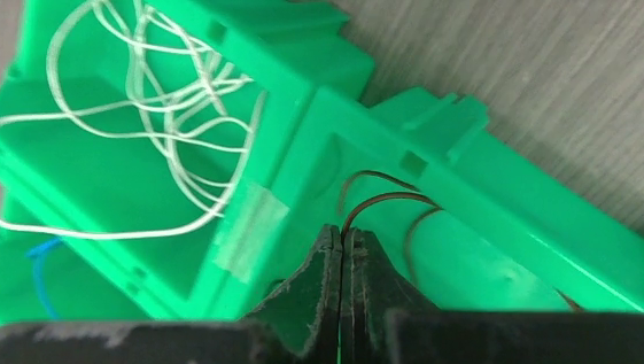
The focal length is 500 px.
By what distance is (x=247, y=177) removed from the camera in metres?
0.163

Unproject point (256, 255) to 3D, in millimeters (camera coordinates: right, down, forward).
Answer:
(-22, 25, 173)

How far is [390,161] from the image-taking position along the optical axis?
0.137 m

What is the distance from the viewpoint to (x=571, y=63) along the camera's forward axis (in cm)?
17.5

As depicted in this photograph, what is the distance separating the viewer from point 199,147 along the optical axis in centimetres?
26.0

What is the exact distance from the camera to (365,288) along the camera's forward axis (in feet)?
0.308

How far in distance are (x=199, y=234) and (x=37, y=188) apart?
2.84 inches

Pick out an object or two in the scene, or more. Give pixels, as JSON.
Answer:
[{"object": "thin dark cable", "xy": [378, 199]}, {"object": "bin", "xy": [516, 198]}]

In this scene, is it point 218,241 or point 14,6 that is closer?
point 218,241

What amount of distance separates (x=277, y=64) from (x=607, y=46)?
0.385 feet

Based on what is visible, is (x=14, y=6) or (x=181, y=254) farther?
(x=14, y=6)

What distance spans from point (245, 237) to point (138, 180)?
9.1 centimetres

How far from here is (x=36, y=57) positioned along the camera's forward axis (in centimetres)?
25.7

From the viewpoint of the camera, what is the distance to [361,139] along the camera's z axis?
5.47 inches

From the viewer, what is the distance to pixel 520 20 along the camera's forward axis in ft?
0.585

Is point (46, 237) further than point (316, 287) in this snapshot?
Yes

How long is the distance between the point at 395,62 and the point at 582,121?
78 mm

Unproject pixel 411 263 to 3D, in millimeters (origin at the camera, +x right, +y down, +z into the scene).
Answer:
(43, 39, 235)
